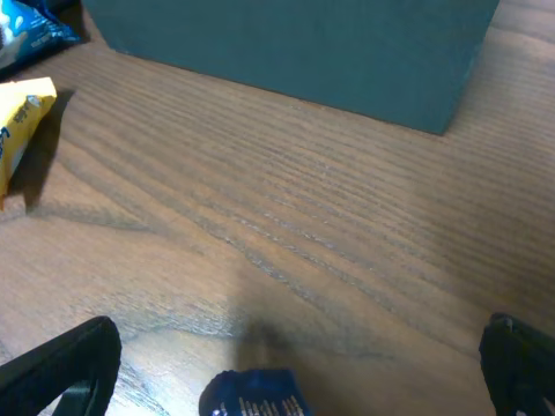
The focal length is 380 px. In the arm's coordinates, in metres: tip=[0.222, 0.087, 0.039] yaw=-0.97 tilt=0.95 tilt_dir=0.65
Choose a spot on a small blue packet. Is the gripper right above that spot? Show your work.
Small blue packet: at (256, 392)
Going straight down, the gripper lands at: (306, 368)
Error right in the image ≈ -0.015 m
Error up in the image ≈ -0.009 m
Image right, in the arm's axes = (cos(yaw), sin(yaw)) = (cos(-0.97), sin(-0.97)) = (0.565, -0.825)
Image up, in the arm's axes = (-sin(yaw), cos(yaw)) = (0.825, 0.565)
Move = error right × image right + error up × image up = -0.015 × (0.565, -0.825) + (-0.009) × (0.825, 0.565) = (-0.016, 0.007) m
Goal = tip + move = (0.222, 0.087) + (-0.016, 0.007) = (0.206, 0.094) m
Distance to move = √((-0.016)² + 0.007²) = 0.017 m
Lined up (within 0.02 m)? 0.017 < 0.02, so yes
